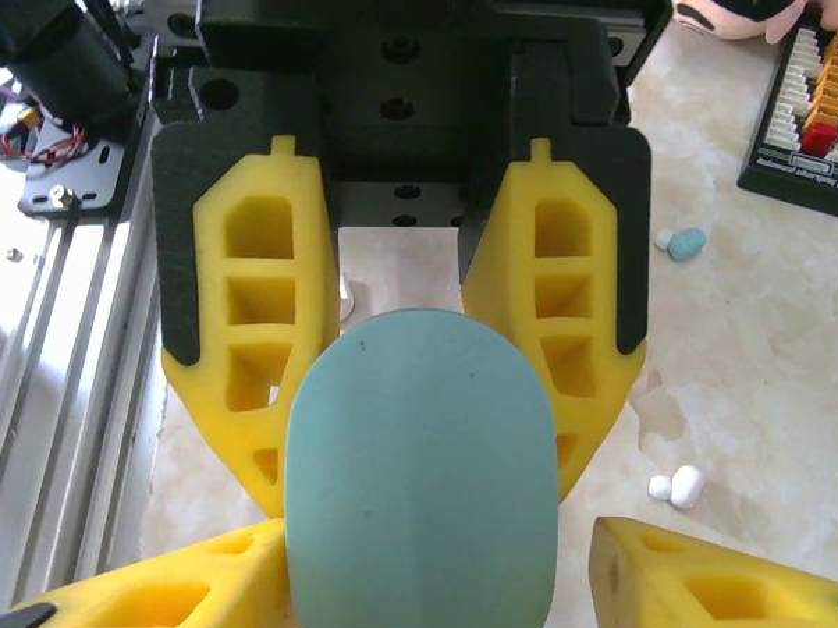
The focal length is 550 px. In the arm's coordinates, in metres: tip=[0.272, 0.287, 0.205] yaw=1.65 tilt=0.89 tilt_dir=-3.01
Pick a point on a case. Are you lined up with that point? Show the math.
Case: pixel (418, 488)
Going straight down, the gripper lands at: (449, 547)
Offset right in the picture ≈ -0.003 m
Offset up in the picture ≈ 0.007 m
Picture right, in the arm's axes = (cos(yaw), sin(yaw)) = (cos(1.65), sin(1.65)) = (-0.079, 0.997)
Picture up, in the arm's axes = (-sin(yaw), cos(yaw)) = (-0.997, -0.079)
Move = offset right * picture right + offset up * picture up = -0.003 * (-0.079, 0.997) + 0.007 * (-0.997, -0.079) = (-0.007, -0.004) m
Target = tip + move = (0.272, 0.287) + (-0.007, -0.004) = (0.265, 0.283) m
Distance to move = sqrt((-0.007)^2 + (-0.004)^2) = 0.008 m
Lined up (within 0.02 m)? 0.008 < 0.02, so yes
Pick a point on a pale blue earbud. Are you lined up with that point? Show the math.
Pale blue earbud: pixel (682, 244)
Going straight down, the gripper lands at: (449, 547)
Offset right in the picture ≈ 0.127 m
Offset up in the picture ≈ 0.175 m
Picture right, in the arm's axes = (cos(yaw), sin(yaw)) = (cos(1.65), sin(1.65)) = (-0.079, 0.997)
Picture up, in the arm's axes = (-sin(yaw), cos(yaw)) = (-0.997, -0.079)
Move = offset right * picture right + offset up * picture up = 0.127 * (-0.079, 0.997) + 0.175 * (-0.997, -0.079) = (-0.185, 0.113) m
Target = tip + move = (0.272, 0.287) + (-0.185, 0.113) = (0.087, 0.400) m
Distance to move = sqrt((-0.185)^2 + 0.113^2) = 0.217 m
Lined up (within 0.02 m)? 0.217 >= 0.02, so no
